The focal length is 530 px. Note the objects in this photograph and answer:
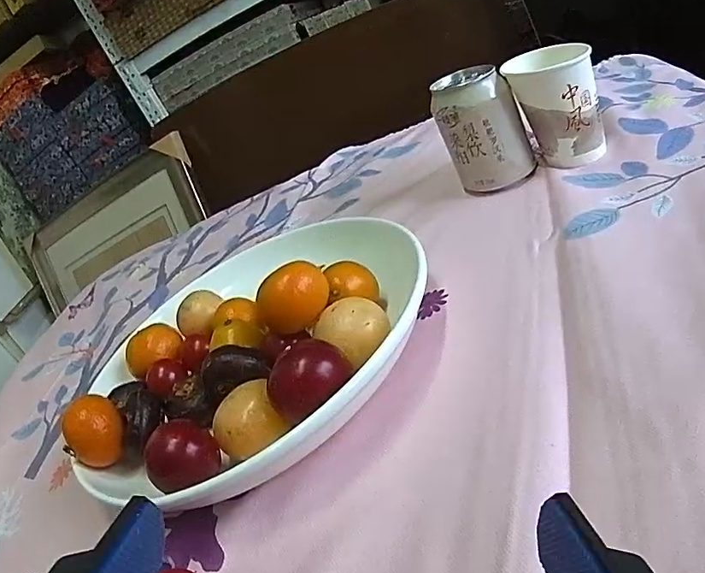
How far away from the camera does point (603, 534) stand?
147 millimetres

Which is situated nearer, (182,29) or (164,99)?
(182,29)

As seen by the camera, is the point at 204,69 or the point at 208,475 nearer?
the point at 208,475

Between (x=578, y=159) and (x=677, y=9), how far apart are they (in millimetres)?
812

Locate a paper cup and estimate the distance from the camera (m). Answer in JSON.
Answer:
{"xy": [559, 106], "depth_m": 0.343}

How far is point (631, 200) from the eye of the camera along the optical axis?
293 mm

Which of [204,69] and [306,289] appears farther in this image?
[204,69]

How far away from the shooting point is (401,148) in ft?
1.828

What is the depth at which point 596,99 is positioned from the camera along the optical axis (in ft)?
1.136

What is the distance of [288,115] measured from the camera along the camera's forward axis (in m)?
1.171

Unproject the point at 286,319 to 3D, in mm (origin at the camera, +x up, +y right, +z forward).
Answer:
(-17, -34, 275)

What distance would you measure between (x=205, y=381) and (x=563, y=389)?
0.184 metres

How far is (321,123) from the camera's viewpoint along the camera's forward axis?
1166 millimetres

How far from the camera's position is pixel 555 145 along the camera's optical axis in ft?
1.204

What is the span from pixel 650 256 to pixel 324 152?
102.1cm

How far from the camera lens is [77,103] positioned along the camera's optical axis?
1309 mm

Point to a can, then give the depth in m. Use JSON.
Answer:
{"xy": [478, 132], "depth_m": 0.371}

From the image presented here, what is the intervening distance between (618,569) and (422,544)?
0.119 meters

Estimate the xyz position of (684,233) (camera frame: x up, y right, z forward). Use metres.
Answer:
(0.034, 0.176, 0.241)
